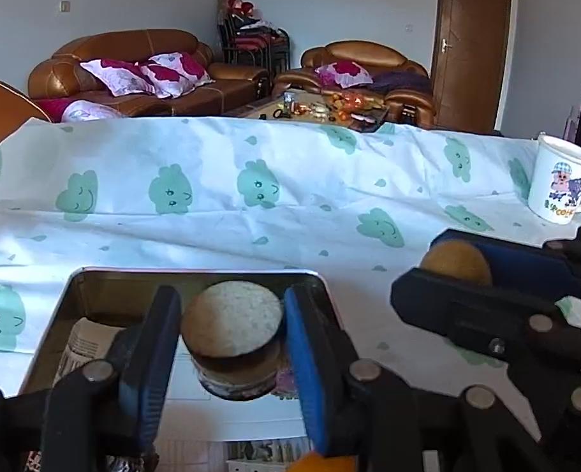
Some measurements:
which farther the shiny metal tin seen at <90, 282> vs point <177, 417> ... The shiny metal tin seen at <90, 282>
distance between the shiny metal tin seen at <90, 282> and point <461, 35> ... 457.5 cm
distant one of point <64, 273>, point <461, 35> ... Point <461, 35>
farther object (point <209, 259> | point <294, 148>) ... Point <294, 148>
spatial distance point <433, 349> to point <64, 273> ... 26.4 cm
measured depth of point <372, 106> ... 243.9 cm
